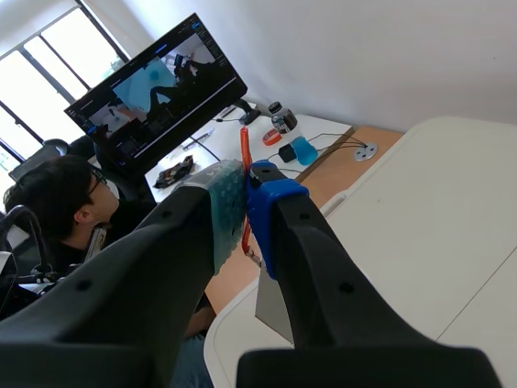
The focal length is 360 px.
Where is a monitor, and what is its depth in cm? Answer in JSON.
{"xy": [142, 112], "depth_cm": 141.0}
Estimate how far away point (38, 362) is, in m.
0.042
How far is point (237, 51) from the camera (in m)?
1.606
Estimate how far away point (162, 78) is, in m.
1.405
